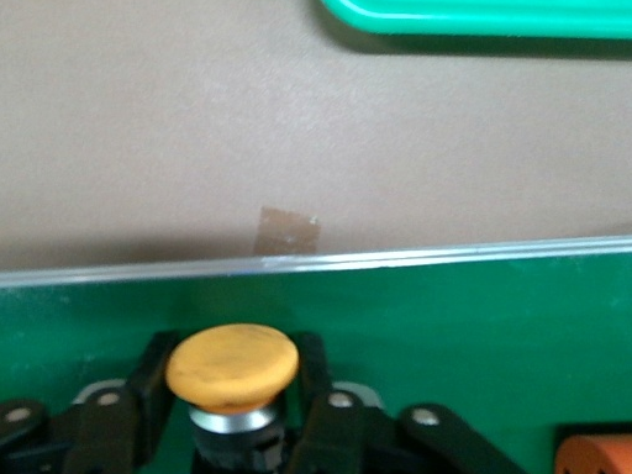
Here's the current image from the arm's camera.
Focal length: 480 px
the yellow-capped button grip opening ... 4 cm
